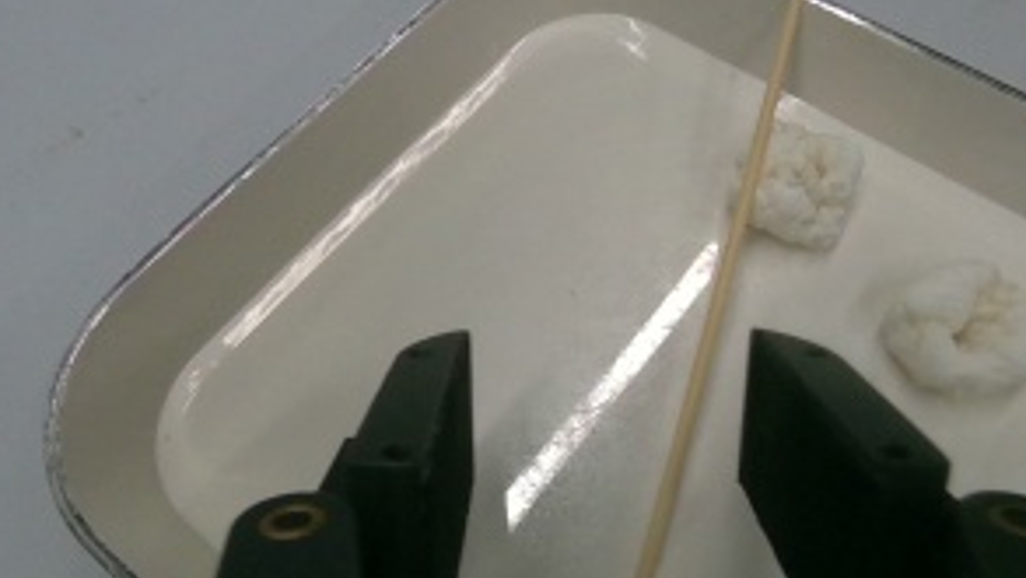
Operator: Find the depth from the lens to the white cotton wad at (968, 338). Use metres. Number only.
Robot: 0.123
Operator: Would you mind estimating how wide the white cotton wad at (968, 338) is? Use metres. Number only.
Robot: 0.022
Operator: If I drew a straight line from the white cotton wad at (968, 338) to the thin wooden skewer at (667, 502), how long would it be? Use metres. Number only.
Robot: 0.056
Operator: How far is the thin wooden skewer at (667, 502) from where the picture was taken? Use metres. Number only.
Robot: 0.121
